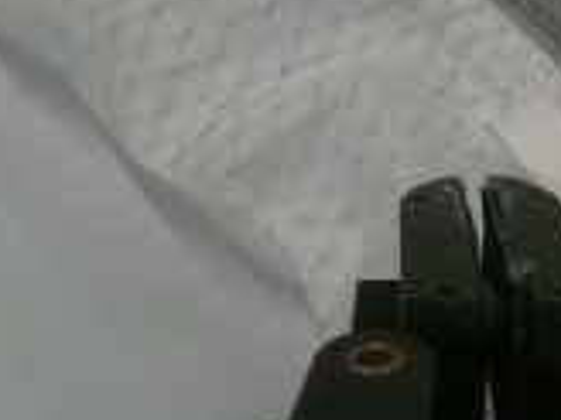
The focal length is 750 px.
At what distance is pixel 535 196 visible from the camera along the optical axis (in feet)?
0.30

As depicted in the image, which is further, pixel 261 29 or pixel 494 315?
pixel 261 29

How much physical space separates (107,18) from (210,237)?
0.06 m

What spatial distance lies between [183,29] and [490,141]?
0.07m

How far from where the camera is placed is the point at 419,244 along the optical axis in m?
0.09

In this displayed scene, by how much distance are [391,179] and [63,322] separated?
0.07 metres

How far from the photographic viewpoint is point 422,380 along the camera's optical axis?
64 mm

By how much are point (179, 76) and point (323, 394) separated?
97 mm

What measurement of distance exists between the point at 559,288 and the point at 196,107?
85 millimetres

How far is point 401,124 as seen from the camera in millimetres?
120

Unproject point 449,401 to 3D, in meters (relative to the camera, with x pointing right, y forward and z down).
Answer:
(0.017, 0.074, 0.020)

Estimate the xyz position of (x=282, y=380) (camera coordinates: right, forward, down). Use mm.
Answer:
(1, 115, 26)

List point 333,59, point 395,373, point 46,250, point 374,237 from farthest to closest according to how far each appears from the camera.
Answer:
1. point 46,250
2. point 333,59
3. point 374,237
4. point 395,373

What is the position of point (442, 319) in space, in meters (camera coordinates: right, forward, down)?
(0.017, 0.074, 0.011)

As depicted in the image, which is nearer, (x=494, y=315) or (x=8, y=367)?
(x=494, y=315)

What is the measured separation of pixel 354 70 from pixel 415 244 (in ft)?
0.18

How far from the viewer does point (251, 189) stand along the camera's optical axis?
125 mm

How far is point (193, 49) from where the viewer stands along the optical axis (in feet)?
0.50

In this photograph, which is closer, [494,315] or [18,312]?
[494,315]

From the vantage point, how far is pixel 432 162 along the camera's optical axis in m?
0.12

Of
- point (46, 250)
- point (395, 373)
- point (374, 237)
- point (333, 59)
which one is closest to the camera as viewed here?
point (395, 373)

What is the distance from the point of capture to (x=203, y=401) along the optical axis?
0.420 ft

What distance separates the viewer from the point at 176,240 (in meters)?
0.14
